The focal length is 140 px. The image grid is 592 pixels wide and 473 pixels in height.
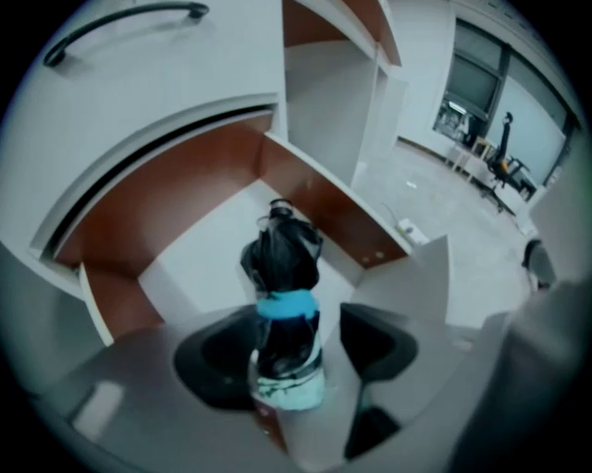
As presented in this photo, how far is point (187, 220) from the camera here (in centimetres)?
16.9

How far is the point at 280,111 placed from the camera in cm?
14.9

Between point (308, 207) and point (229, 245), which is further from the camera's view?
point (308, 207)

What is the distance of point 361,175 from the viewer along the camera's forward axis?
87.9 centimetres

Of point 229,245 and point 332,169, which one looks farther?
point 332,169

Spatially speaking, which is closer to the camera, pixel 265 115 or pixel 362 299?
pixel 265 115

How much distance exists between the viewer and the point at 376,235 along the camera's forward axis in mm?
178

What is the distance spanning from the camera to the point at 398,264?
0.562ft

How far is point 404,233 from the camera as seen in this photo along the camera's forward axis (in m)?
0.55

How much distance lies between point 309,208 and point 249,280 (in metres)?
0.15

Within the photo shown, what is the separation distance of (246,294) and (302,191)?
0.17m

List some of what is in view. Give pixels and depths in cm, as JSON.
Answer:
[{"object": "umbrella", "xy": [280, 269], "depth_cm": 13.8}]

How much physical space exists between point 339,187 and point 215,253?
193 millimetres

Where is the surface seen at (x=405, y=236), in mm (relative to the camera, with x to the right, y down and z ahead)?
(491, -6, 541)

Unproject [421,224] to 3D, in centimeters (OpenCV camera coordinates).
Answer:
(69.9, -7.6, 63.4)

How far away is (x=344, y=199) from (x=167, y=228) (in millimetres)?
238

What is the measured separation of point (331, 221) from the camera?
0.22 m

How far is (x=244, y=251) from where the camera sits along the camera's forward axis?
0.589 ft
